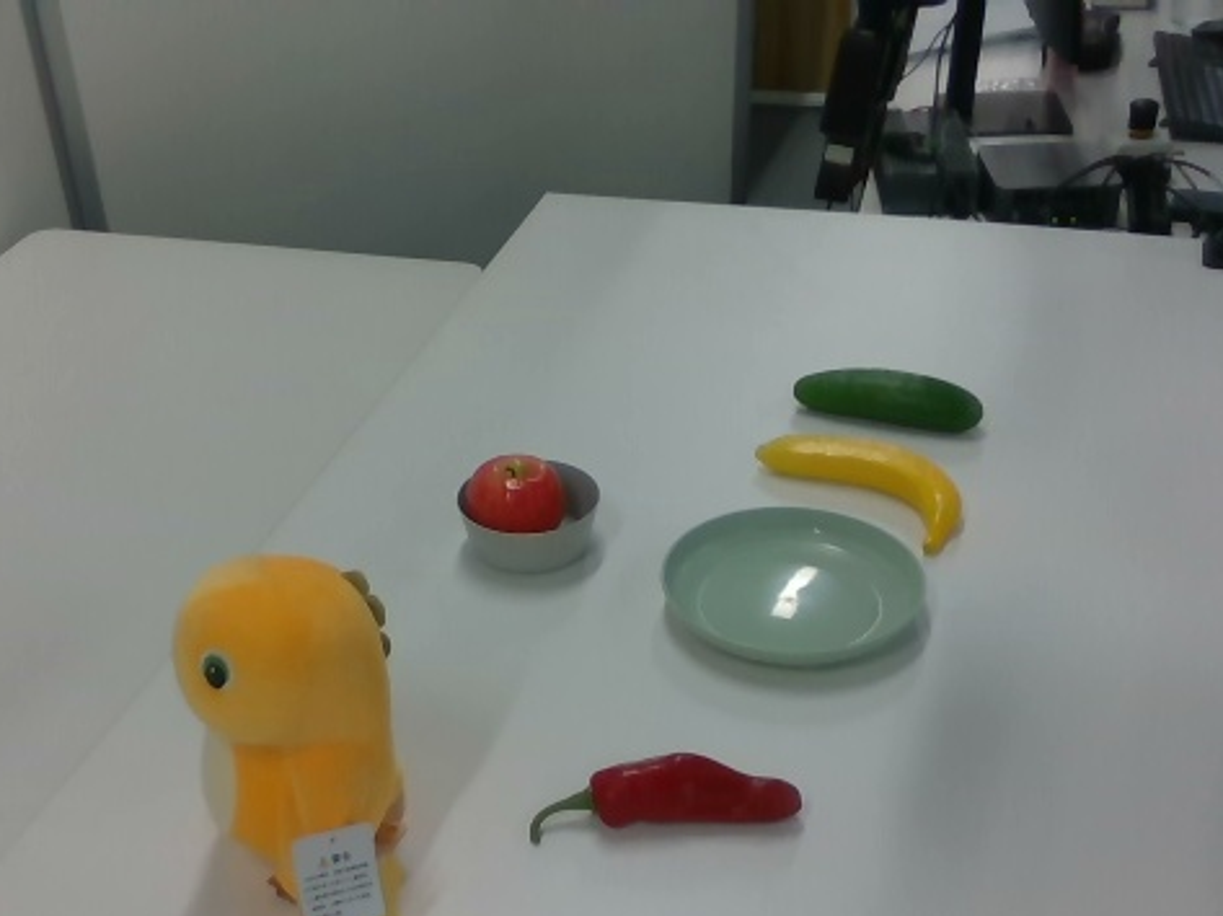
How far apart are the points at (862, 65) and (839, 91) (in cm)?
1.9
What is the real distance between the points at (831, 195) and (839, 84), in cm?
7.3
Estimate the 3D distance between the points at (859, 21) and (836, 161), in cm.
8.0
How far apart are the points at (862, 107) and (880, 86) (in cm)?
3.7
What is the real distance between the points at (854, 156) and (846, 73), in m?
0.055
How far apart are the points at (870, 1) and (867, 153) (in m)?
0.138
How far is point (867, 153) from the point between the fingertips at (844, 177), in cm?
4.4
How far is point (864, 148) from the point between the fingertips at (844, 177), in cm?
4.4
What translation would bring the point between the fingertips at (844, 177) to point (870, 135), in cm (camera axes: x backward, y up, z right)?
-2.3, 3.4, 2.3
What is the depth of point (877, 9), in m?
0.922
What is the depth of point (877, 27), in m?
0.927
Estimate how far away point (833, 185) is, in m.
0.968
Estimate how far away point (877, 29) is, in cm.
92.8
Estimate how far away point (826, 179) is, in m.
0.966
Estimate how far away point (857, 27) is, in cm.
93.1
